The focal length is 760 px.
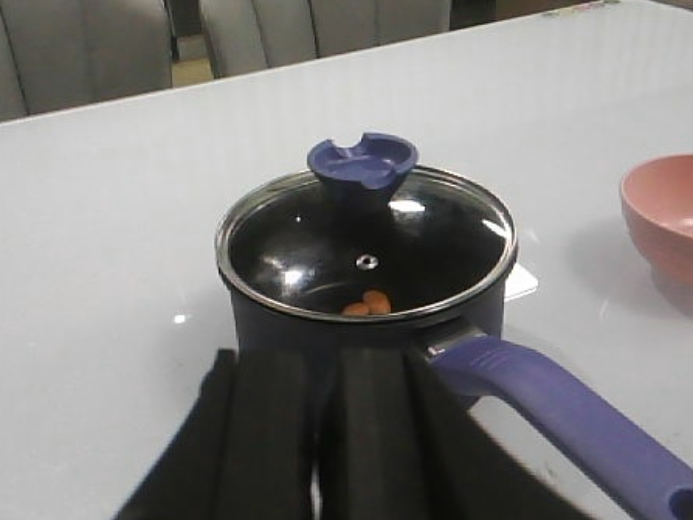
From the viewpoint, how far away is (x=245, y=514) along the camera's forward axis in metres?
0.083

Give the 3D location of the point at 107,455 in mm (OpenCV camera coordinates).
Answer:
(-133, 108, 428)

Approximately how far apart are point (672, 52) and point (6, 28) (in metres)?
1.003

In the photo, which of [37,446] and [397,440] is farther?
[37,446]

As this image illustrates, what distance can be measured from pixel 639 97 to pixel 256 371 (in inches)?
32.89

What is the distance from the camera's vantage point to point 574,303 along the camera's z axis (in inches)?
20.71

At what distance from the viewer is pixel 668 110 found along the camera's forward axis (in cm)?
81.5

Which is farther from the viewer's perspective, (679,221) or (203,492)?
(679,221)

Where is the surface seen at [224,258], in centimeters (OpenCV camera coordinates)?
(-6.8, -0.1, 42.4)

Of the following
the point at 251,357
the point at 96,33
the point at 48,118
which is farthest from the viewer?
the point at 96,33

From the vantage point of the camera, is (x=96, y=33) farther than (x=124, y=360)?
Yes

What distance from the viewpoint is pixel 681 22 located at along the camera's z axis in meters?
1.089

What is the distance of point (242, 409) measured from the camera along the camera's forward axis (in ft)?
0.329

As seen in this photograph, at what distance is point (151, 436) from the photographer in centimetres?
43.9

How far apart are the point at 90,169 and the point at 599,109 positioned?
1.745 feet

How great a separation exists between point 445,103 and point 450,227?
44.2 cm

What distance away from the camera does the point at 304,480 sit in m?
0.090

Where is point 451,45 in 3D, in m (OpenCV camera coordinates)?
(0.145, -0.295, 1.047)

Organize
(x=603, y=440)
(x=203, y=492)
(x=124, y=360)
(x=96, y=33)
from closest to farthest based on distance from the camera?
(x=203, y=492) < (x=603, y=440) < (x=124, y=360) < (x=96, y=33)

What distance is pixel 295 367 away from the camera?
11.0 centimetres

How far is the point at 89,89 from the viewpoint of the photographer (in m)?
1.268

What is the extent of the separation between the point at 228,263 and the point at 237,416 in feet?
1.066

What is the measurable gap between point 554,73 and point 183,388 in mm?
654
